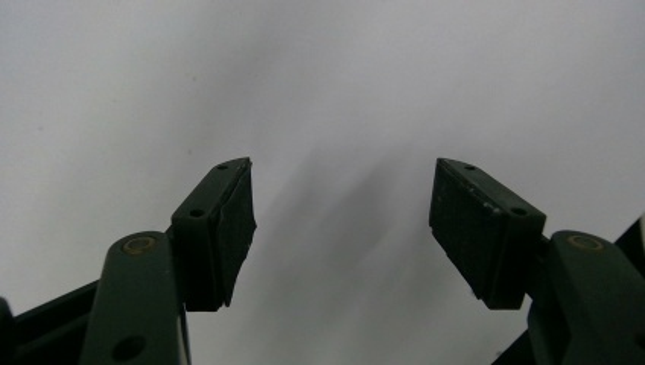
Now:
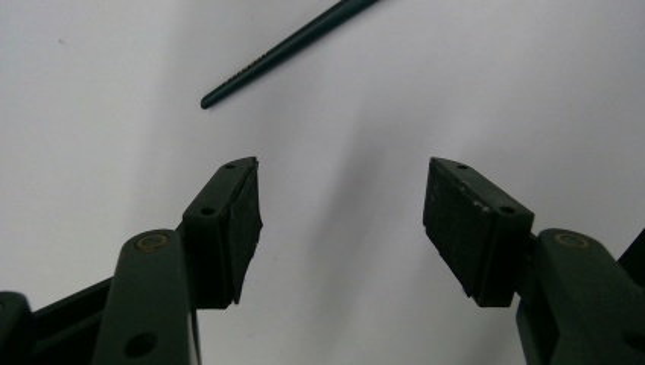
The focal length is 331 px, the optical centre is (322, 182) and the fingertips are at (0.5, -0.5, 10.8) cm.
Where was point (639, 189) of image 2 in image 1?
[639, 182]
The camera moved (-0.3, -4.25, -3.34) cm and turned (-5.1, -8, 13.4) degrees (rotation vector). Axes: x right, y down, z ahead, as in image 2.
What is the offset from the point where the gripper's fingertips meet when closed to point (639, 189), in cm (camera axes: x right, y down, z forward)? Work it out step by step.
Match in image 1: (639, 182)
Lens distortion: small
With the camera's turn undone = (639, 182) rotated by (5.1, 8, -13.4) degrees = (733, 57)
Shift in y = 57 - 189 = -132 px
Pixels from centre = 57 - 182 = -125 px
Depth = (focal length * move down - pixels from centre * move ahead) / shift = (331 * (-4.25) - (-125) * (-3.34)) / (-132) = (-1406.75 - 417.5) / (-132) = -1824.25 / (-132) = 13.8 cm
Right of the camera = (x - centre x) * depth / focal length = (639 - 322) * 13.8 / 331 = 13.2 cm
Down from the camera = (y - centre y) * depth / focal length = (189 - 182) * 13.8 / 331 = 0.3 cm
From the fingertips = (right, down, depth) - fingertips = (13.2, 0.3, 13.8) - (0.5, -0.5, 10.8) = (12.7, 0.8, 3.0) cm
Between the fingers? no
